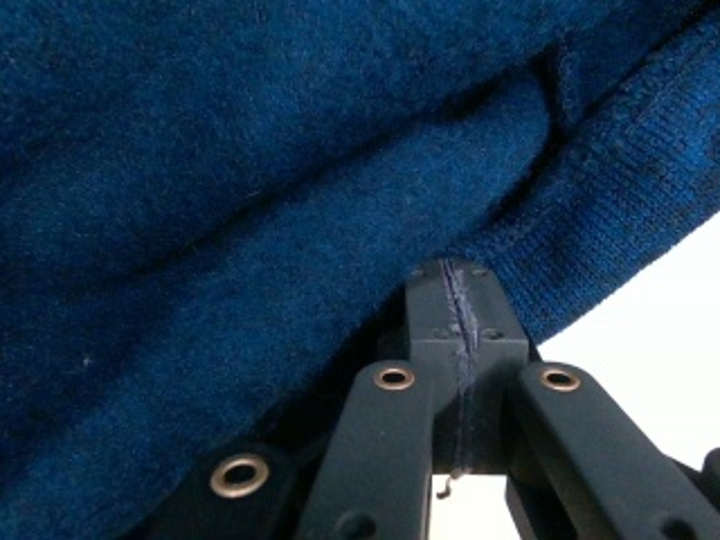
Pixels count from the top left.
### Could you estimate how far the surface at column 538, row 219 is from the camera?
1) 0.42m 2) 0.22m 3) 0.12m 4) 0.80m
3

### For this image, determine the depth of the surface at column 424, row 291.
1) 0.06m 2) 0.09m
2

### Looking at this photo, what's the depth of the surface at column 709, row 158?
1) 0.01m 2) 0.10m 3) 0.03m 4) 0.05m
2

### Guess how far the surface at column 505, row 111 is from the lens.
1) 0.24m 2) 0.08m 3) 0.17m 4) 0.11m
4

### Estimate depth: the surface at column 185, row 131.
1) 0.05m 2) 0.11m 3) 0.03m 4) 0.22m
2

### What's the range from the camera to the surface at column 338, row 172?
1) 0.10m 2) 0.17m
1

